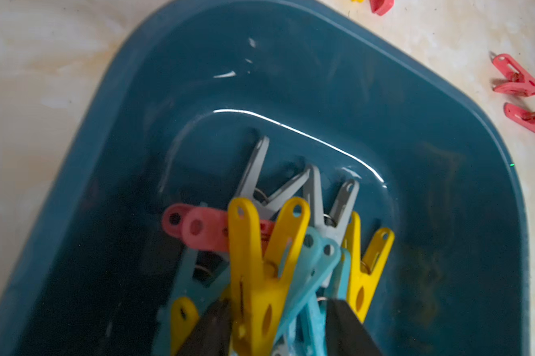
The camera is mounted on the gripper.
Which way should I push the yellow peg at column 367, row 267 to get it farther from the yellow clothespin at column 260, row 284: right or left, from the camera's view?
right
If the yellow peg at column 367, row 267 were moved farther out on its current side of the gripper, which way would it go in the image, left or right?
right
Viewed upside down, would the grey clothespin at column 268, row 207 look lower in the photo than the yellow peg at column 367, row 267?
yes
